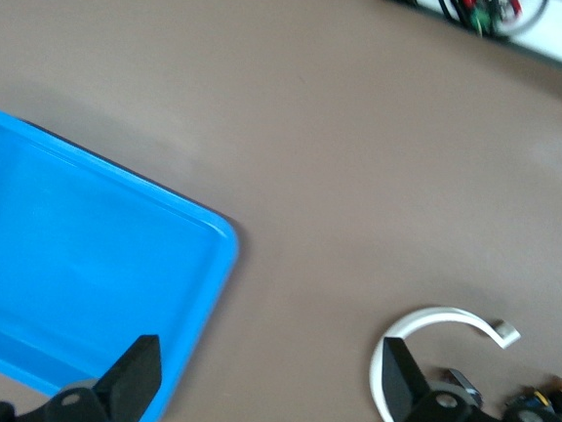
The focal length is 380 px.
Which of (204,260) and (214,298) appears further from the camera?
(204,260)

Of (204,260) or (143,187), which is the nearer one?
(143,187)

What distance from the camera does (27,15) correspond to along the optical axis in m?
0.44

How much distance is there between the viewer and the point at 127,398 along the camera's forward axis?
12.4cm

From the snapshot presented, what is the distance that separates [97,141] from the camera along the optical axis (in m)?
0.44

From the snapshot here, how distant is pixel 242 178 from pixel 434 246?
0.769 feet

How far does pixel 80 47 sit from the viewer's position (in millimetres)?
439

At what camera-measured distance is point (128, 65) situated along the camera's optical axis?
43.7cm

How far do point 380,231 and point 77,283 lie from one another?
358mm

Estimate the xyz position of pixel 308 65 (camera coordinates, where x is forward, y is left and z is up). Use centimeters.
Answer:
(42.8, -3.2, 16.4)

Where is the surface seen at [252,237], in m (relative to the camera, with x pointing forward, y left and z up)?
(0.437, 0.033, -0.031)

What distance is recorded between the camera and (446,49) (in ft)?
1.38

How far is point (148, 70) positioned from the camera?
437mm

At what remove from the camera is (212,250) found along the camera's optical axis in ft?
1.43

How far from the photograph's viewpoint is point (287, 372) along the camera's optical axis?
1.446 ft

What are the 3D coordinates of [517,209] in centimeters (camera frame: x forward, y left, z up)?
(42.2, -27.2, 0.2)

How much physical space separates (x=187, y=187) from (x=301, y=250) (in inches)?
5.87

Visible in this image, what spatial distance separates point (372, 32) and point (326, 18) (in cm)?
5.4

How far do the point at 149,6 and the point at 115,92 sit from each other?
10.5cm

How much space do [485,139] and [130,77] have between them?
1.350 feet
